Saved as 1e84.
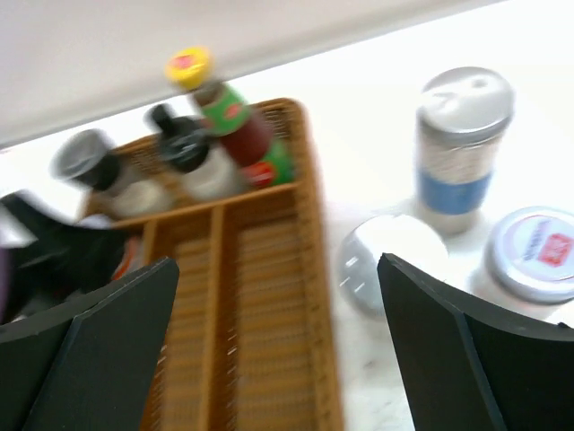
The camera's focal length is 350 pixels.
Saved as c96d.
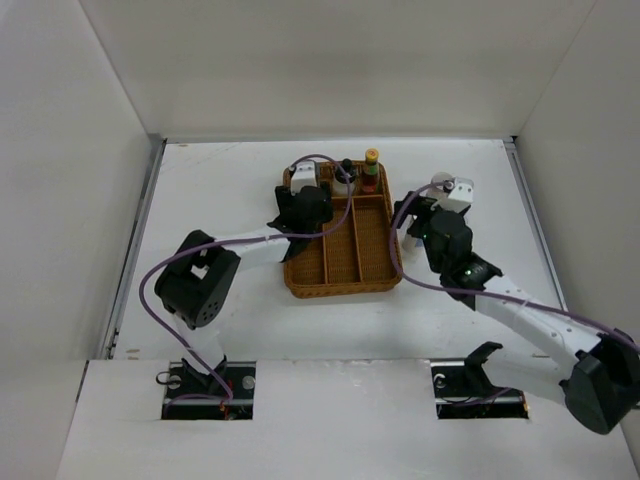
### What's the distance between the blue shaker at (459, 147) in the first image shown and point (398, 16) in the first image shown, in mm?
Around 380 mm.

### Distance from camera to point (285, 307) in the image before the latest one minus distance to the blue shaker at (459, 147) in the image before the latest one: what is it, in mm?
by 119 mm

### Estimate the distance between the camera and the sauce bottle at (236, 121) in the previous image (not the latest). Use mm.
Around 296 mm.

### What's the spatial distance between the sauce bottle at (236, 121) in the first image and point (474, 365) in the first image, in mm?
It's about 263 mm.

